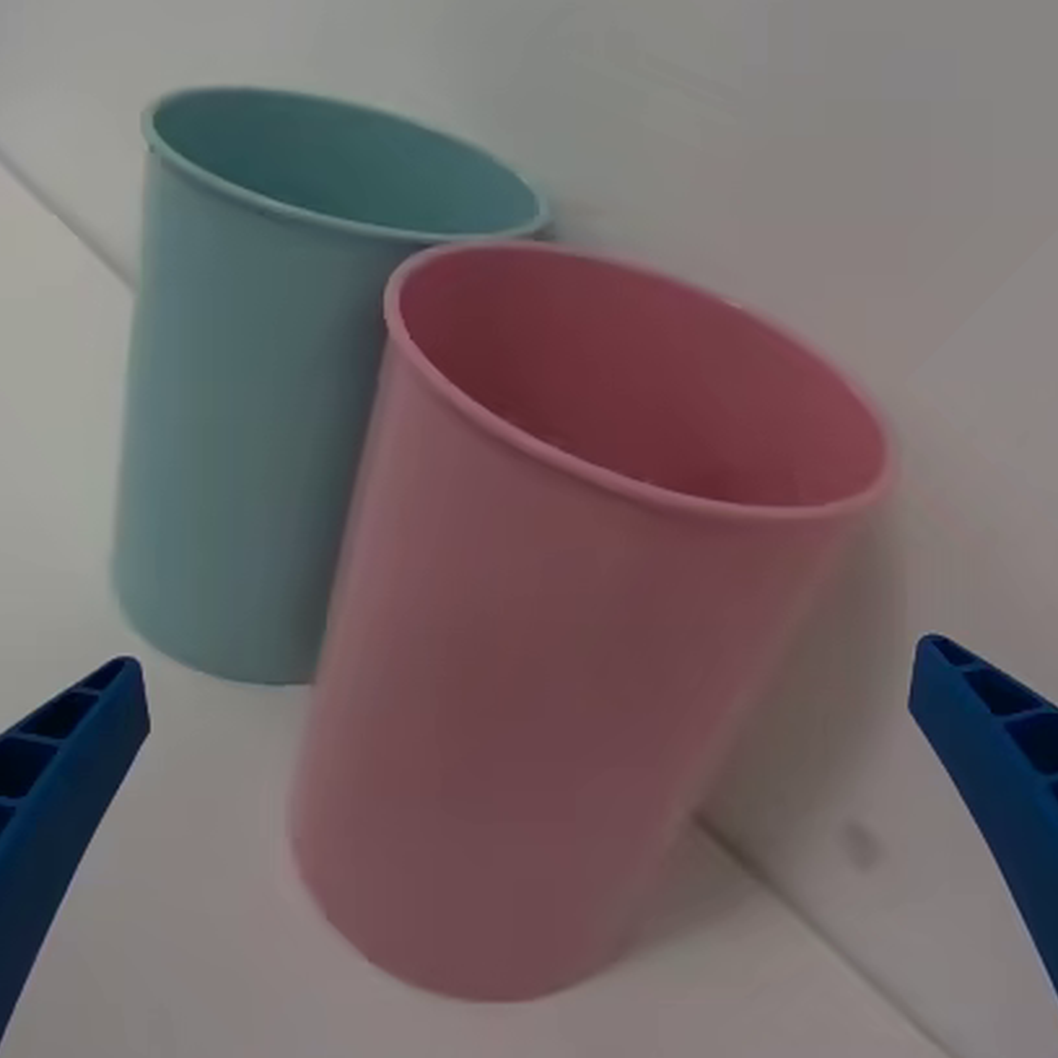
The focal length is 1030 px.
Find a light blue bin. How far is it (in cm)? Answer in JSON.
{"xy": [252, 408], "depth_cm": 38.5}
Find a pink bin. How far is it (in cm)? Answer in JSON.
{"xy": [587, 641], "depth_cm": 27.9}
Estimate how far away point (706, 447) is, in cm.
39.1
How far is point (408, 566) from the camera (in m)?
0.298
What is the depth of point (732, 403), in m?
0.383
